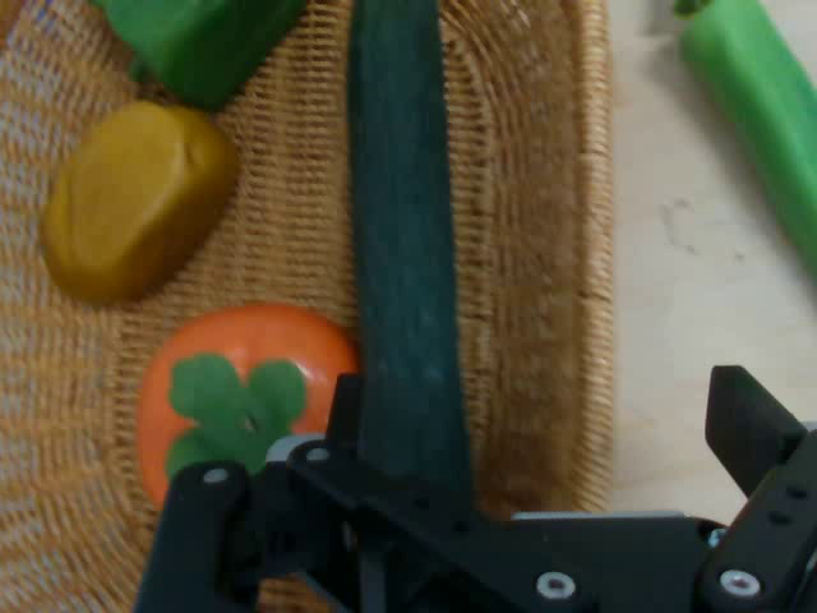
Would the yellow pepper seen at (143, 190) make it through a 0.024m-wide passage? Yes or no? no
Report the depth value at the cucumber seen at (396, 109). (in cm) 28.4cm
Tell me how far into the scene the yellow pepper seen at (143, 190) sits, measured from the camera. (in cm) 28.9cm
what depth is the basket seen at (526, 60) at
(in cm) 30.3cm
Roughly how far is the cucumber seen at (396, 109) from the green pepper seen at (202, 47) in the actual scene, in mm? 80mm
